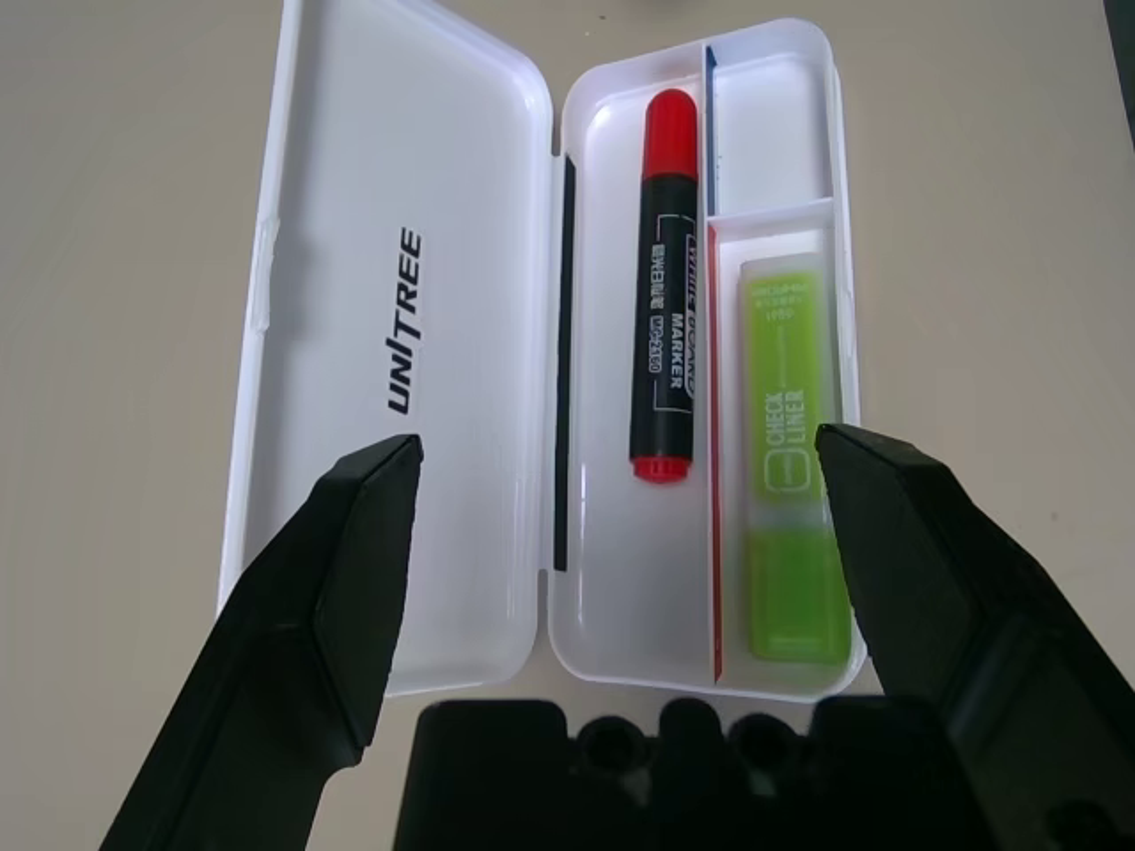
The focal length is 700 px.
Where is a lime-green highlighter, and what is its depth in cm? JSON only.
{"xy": [798, 594], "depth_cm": 17.9}
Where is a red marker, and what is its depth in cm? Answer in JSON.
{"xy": [667, 220], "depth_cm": 21.1}
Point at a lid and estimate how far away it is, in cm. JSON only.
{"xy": [412, 291], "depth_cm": 19.7}
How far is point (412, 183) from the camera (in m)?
0.20
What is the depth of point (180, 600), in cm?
27.4
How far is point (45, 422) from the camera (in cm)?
32.4
